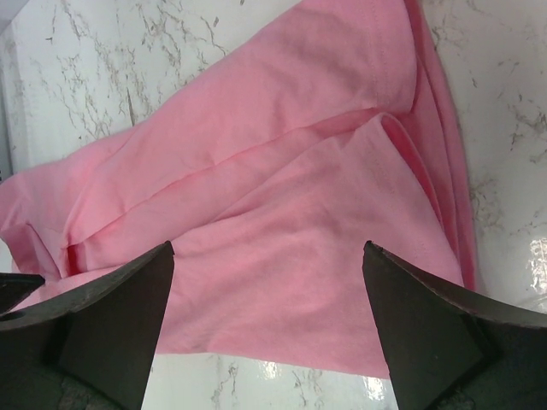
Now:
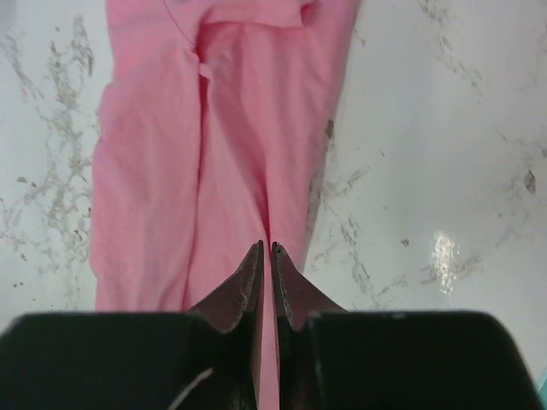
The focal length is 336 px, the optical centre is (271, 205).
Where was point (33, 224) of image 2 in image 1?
hidden
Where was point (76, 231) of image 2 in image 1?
hidden
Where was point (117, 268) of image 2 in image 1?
hidden
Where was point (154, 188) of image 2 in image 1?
hidden
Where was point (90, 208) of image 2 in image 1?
hidden
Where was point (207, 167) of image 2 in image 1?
hidden
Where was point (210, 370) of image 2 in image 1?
on the gripper
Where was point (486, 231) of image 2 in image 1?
hidden
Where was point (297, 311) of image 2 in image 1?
on the gripper
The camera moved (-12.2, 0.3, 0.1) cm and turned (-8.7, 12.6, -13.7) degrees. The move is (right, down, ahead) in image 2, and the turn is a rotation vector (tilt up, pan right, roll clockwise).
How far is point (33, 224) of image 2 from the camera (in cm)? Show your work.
Match in image 1: hidden, so can't triangulate
Depth by eye ≈ 38.0 cm
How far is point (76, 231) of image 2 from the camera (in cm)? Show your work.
Match in image 1: hidden, so can't triangulate
Depth by eye ≈ 35.4 cm
